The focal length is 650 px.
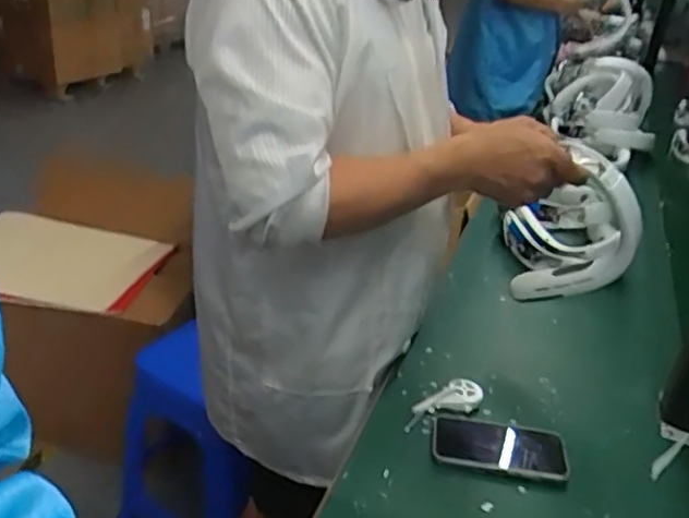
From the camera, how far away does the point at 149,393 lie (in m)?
1.322

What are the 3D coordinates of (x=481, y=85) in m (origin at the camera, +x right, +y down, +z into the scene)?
(0.377, -0.478, 1.804)

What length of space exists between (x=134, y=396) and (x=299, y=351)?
2.059ft

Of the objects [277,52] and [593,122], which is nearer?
[277,52]

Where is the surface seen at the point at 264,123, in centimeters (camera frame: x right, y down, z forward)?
(-8.1, -13.7, 66.3)

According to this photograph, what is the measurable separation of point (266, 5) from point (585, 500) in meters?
0.624

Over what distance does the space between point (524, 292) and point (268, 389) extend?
366 mm

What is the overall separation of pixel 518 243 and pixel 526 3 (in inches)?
34.11

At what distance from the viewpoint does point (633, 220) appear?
746 millimetres

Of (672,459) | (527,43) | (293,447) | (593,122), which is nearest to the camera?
(672,459)

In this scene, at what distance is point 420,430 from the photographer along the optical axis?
796mm

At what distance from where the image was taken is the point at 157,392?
4.326 ft

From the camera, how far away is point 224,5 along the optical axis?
0.662m

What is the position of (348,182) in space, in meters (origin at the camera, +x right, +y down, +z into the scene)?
(0.004, -0.082, 0.702)

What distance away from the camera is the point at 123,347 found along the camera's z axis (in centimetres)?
137.6

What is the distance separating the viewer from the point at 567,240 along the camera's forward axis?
4.199ft

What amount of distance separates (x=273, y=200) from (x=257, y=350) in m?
0.266

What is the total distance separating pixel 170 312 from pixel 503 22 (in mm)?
1234

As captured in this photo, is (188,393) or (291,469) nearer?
(291,469)

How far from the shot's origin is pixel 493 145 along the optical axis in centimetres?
72.0

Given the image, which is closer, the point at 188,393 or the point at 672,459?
the point at 672,459

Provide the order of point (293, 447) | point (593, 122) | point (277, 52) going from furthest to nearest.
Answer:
point (593, 122), point (293, 447), point (277, 52)

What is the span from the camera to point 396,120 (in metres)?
0.756
